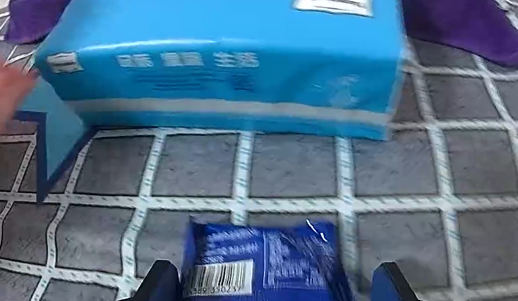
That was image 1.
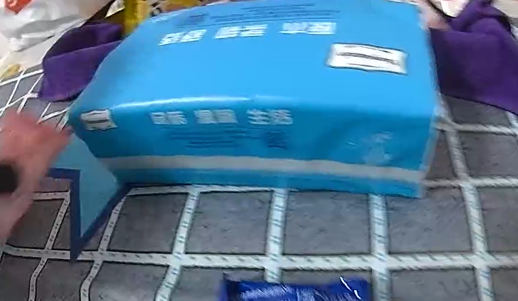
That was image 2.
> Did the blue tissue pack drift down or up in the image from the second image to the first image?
Up
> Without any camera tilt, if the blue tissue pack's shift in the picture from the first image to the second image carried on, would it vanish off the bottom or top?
Bottom
